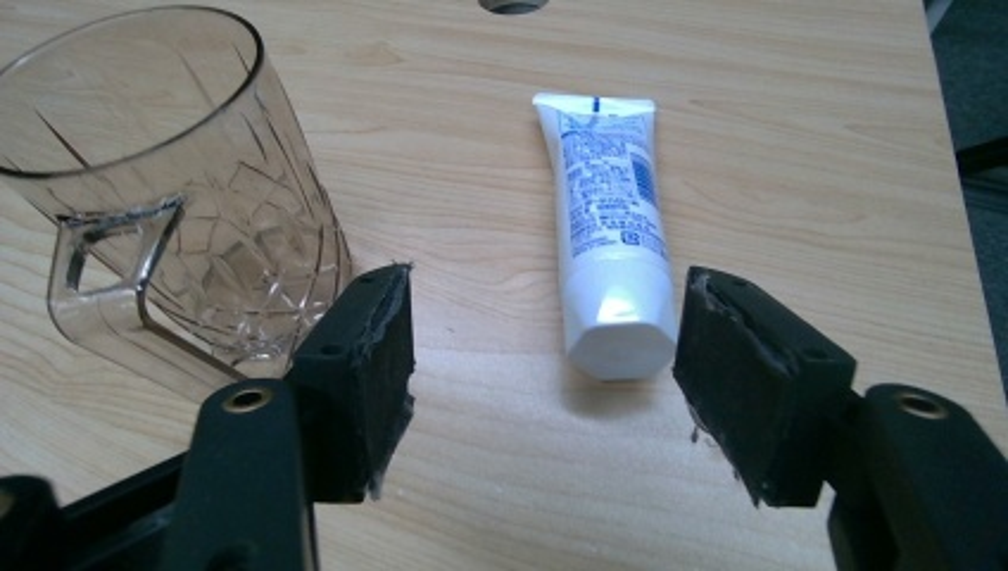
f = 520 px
A grasp on the white toothpaste tube requires a jaw opening of about 3.6 cm.
The segment joining the white toothpaste tube @ [616, 293] and the cup @ [155, 158] has a length of 13.0 cm.
From the camera's viewpoint, the farther of the white toothpaste tube and the cup is the white toothpaste tube.
